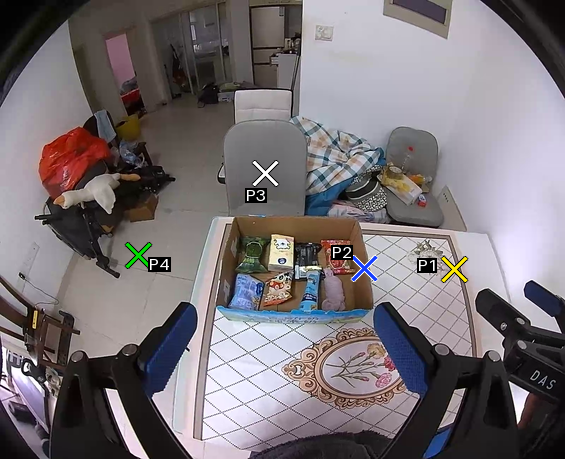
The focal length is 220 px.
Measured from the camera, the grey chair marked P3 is 96 centimeters away.
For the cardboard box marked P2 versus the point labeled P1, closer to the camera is the cardboard box marked P2.
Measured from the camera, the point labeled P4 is 142 centimeters away.
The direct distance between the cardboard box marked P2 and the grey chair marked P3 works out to 67 centimeters.
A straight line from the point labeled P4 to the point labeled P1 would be 192 centimeters long.
